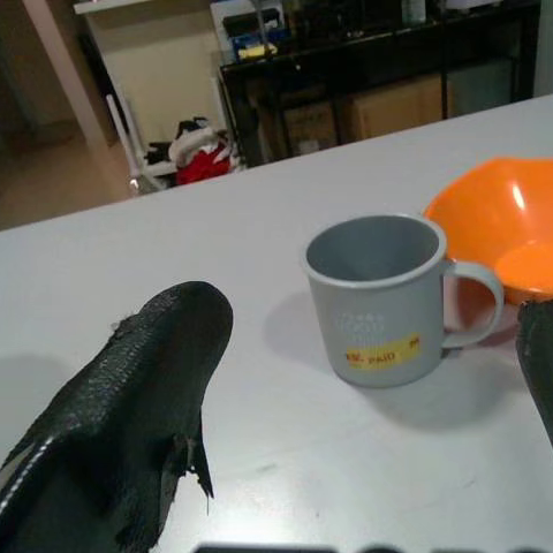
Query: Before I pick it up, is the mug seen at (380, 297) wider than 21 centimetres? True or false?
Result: false
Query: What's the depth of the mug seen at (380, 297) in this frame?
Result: 23.9 centimetres
